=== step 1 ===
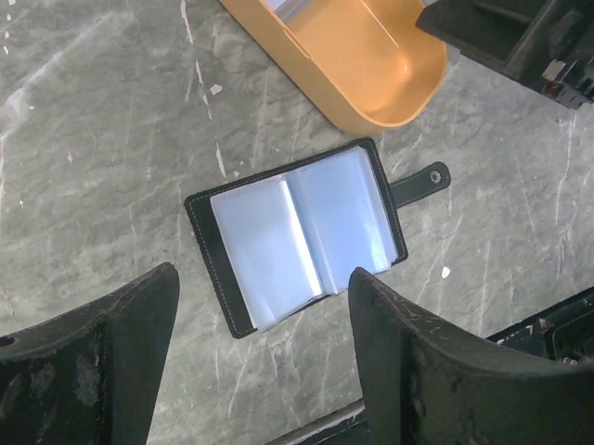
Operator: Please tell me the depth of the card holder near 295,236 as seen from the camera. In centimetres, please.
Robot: 28.7
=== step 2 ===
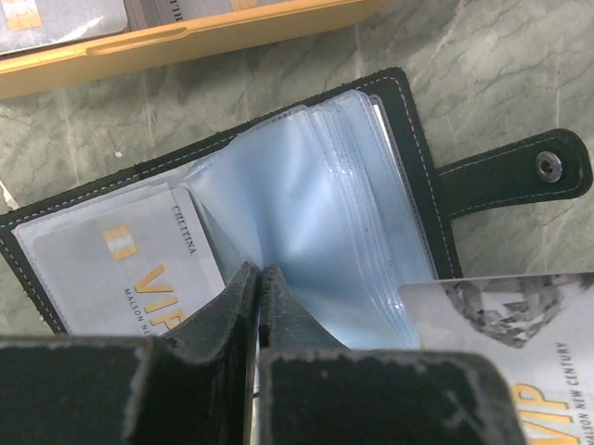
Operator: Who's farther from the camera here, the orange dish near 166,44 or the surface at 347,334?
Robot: surface at 347,334
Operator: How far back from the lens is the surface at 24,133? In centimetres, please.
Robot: 13.6
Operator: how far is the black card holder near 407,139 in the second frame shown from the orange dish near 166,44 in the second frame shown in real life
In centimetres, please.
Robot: 8.8
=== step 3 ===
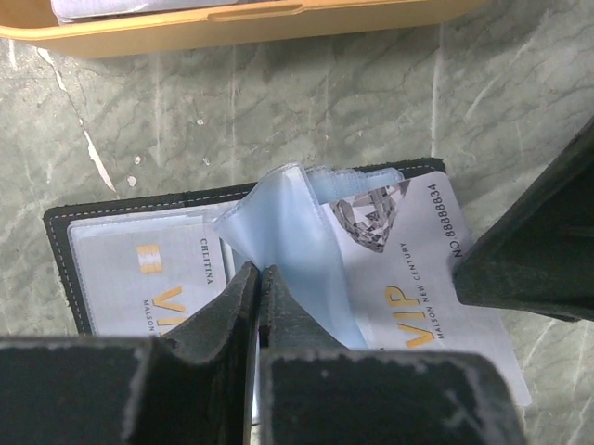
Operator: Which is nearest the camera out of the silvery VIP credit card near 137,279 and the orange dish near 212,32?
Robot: orange dish
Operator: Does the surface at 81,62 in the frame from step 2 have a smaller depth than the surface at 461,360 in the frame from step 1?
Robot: no
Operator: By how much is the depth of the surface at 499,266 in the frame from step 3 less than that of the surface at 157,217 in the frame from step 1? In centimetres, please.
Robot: 14.7
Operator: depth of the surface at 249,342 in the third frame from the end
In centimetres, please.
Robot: 28.4
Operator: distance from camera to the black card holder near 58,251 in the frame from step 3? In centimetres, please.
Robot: 16.0
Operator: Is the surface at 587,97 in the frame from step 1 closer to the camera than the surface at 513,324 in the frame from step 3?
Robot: no
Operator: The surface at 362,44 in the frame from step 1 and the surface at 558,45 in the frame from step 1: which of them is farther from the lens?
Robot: surface at 362,44 in the frame from step 1
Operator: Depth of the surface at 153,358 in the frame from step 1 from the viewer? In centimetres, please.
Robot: 11.6
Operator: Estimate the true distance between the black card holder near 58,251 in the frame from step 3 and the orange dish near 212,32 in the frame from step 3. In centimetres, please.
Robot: 10.9
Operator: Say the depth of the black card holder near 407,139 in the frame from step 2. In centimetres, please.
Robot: 14.7
